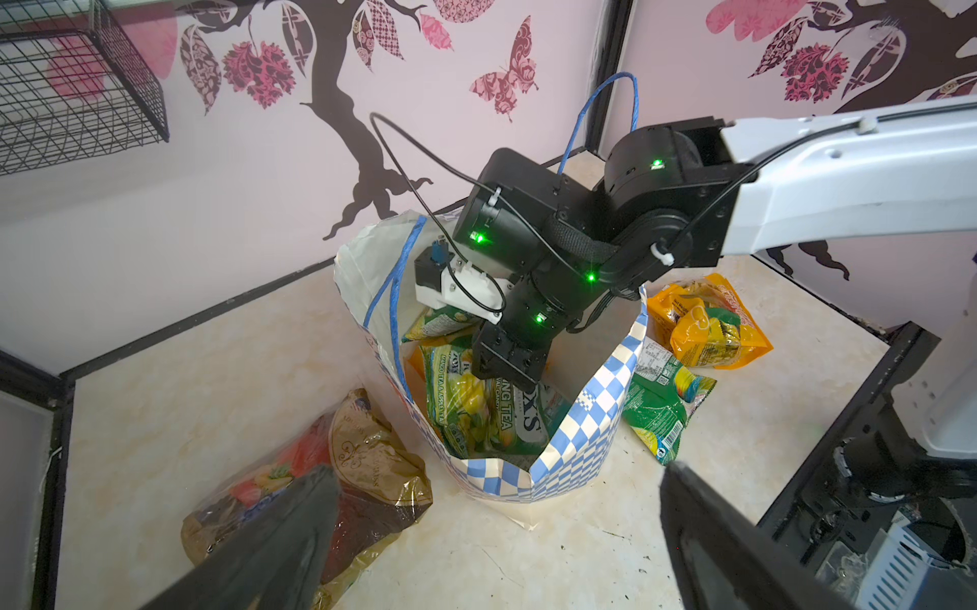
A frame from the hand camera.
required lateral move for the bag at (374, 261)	left
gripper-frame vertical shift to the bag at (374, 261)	down: 1.8 in
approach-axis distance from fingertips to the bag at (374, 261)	10.6 in
